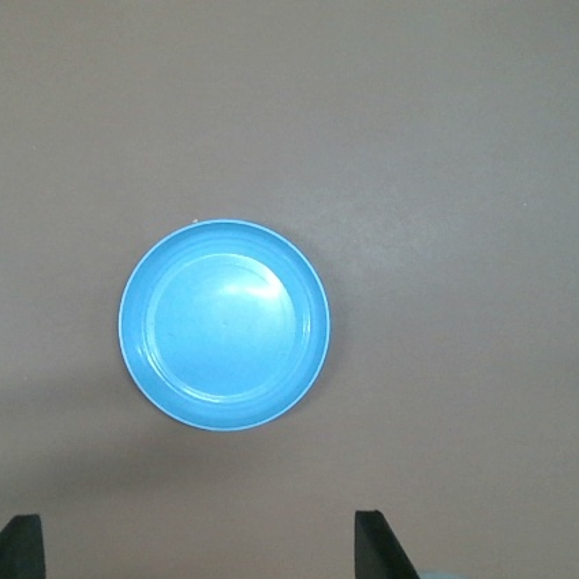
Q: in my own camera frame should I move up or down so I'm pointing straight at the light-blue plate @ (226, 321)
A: The gripper should go up.
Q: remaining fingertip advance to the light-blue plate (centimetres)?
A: 34.8 cm in the pointing direction.
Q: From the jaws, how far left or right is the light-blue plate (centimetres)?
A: Just about 0.6 cm to the right.
